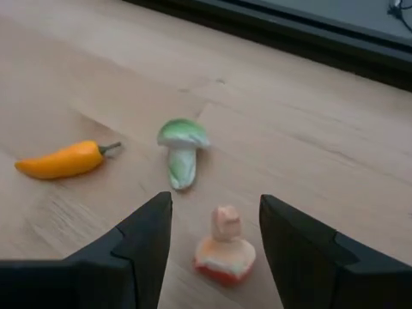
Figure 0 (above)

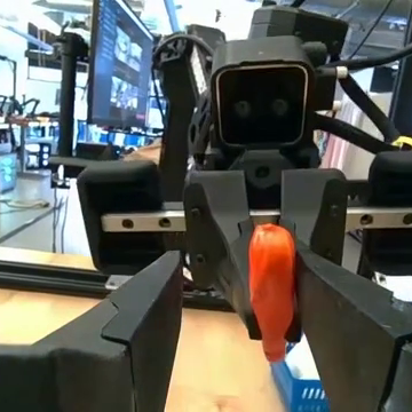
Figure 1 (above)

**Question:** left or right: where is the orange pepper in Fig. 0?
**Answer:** left

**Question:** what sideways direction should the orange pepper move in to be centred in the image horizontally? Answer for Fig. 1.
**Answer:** left

